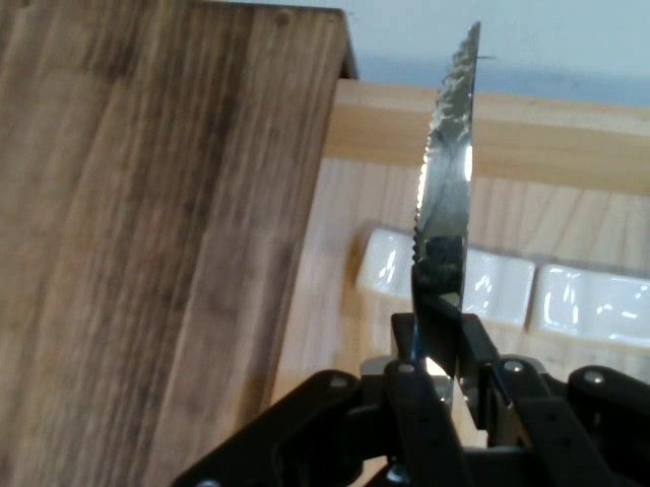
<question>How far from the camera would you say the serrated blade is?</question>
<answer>6.2 inches</answer>
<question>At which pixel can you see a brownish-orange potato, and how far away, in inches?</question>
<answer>no brownish-orange potato in this image</answer>
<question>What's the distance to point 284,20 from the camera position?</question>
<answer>13.4 inches</answer>
